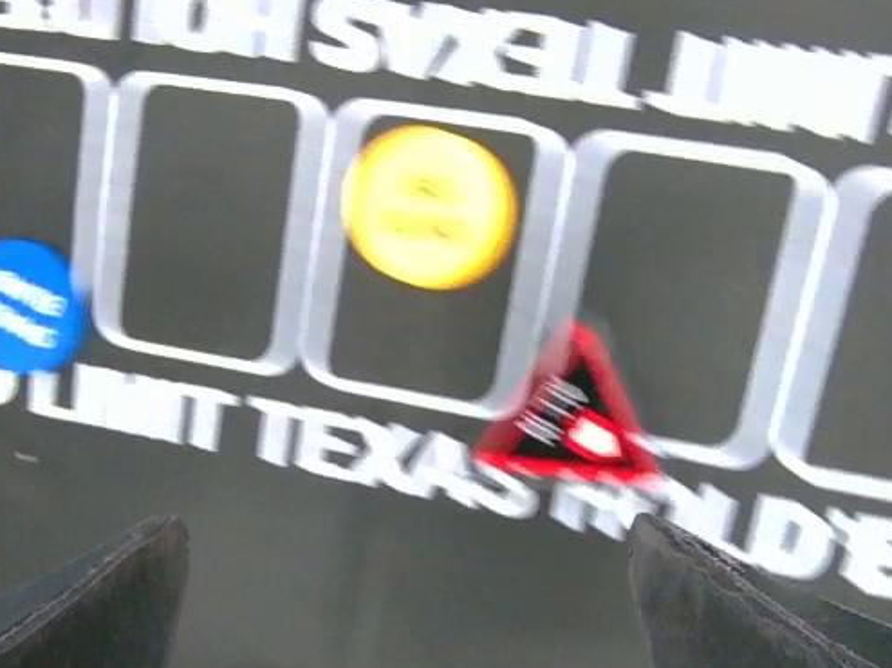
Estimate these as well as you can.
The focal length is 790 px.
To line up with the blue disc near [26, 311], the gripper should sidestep left.
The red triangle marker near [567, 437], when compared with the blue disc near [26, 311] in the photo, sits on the right.
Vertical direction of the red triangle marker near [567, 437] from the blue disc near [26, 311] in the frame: down
